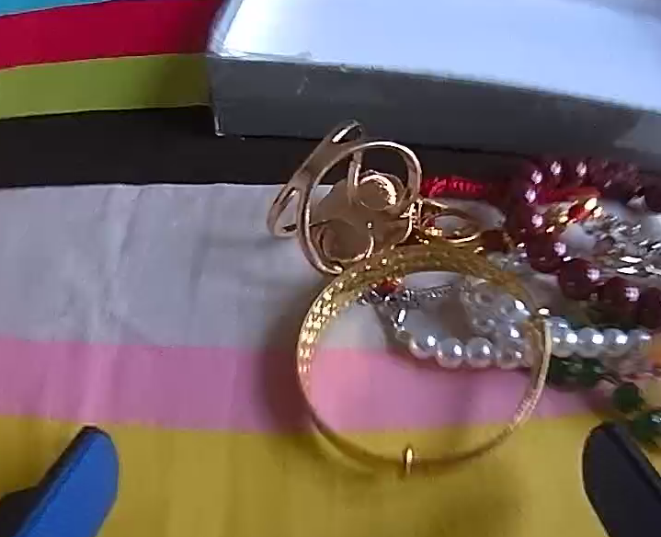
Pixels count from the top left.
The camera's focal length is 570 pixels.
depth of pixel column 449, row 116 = 18.9 centimetres
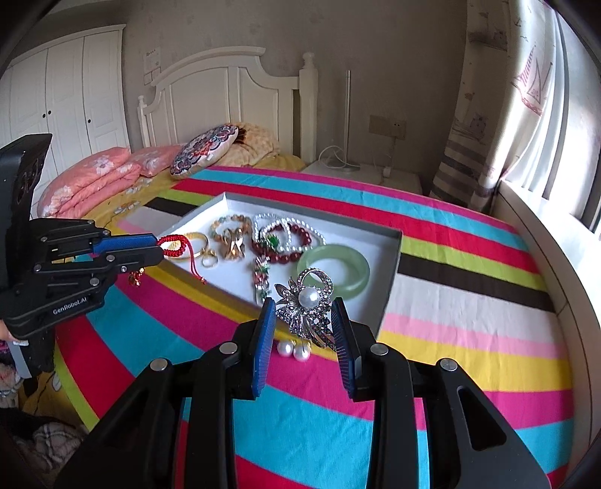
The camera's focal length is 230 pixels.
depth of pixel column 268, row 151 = 108.5 centimetres
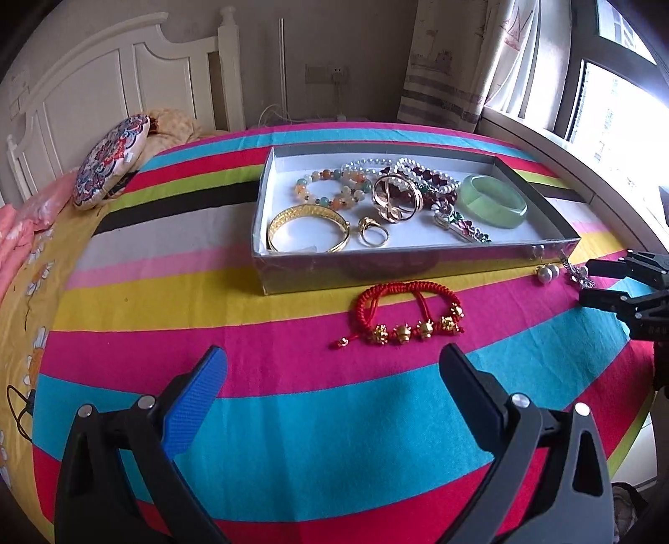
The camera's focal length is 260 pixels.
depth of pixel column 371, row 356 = 13.2 centimetres
